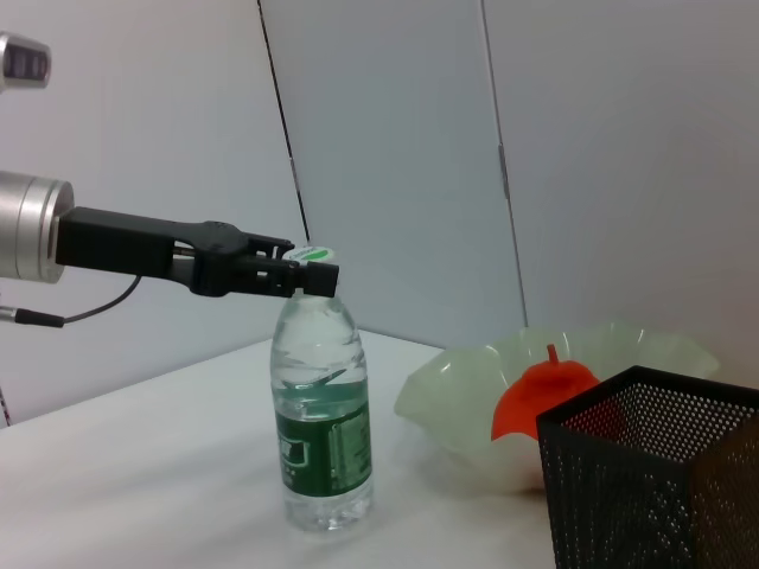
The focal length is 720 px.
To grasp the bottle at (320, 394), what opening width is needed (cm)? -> 5.7 cm
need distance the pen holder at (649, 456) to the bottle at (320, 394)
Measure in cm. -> 20.8 cm
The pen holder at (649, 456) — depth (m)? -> 0.266 m
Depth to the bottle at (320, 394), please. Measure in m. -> 0.423 m
